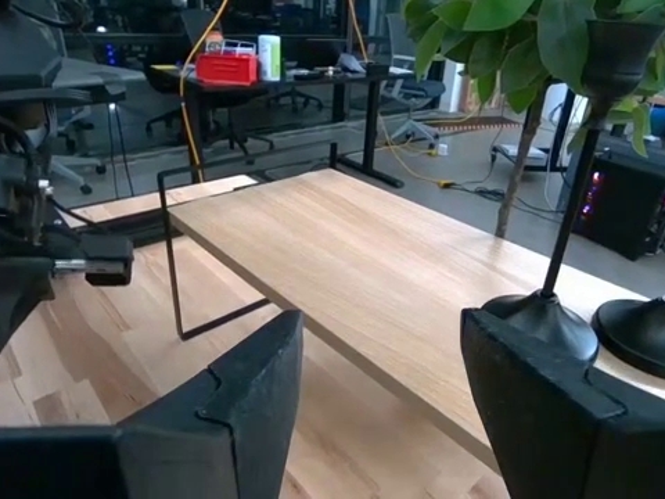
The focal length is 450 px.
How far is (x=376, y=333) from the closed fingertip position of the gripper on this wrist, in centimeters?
15.6

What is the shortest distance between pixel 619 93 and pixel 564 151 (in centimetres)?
359.1

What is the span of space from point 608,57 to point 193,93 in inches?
96.57

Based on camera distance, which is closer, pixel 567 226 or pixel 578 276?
pixel 567 226

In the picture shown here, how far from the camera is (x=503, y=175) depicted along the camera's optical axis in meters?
3.62

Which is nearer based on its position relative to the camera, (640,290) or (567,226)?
(567,226)

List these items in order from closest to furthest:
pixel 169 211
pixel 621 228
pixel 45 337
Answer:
pixel 169 211
pixel 45 337
pixel 621 228

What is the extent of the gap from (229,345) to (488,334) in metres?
0.41

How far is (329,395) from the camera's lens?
1.348ft

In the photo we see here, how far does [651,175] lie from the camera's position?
7.479ft

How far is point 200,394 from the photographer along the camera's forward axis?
66 millimetres

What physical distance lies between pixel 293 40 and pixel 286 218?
2599 millimetres

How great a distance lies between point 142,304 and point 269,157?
316.0 centimetres

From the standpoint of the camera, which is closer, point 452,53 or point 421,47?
point 452,53

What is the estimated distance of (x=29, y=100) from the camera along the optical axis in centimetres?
29.8

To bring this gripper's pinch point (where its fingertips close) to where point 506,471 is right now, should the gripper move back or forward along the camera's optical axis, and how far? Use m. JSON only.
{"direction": "back", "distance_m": 0.026}

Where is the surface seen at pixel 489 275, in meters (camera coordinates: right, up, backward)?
(0.116, -0.019, -0.326)

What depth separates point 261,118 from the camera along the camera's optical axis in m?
3.92

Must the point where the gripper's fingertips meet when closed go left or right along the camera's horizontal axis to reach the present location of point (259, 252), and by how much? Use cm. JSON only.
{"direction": "left", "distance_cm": 6.8}

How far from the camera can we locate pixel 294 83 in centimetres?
242.3

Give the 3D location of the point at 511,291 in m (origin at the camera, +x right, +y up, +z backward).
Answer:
(0.124, -0.029, -0.306)

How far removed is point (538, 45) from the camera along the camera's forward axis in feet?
0.68

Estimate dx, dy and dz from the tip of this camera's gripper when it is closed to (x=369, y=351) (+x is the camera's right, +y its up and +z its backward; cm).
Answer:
(0.6, -3.8, -13.9)

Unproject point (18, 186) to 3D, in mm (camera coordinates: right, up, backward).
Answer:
(-192, 38, -279)

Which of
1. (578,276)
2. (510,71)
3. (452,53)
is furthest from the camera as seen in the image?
(578,276)

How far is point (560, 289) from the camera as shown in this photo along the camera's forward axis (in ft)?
1.02

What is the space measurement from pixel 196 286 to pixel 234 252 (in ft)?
0.81
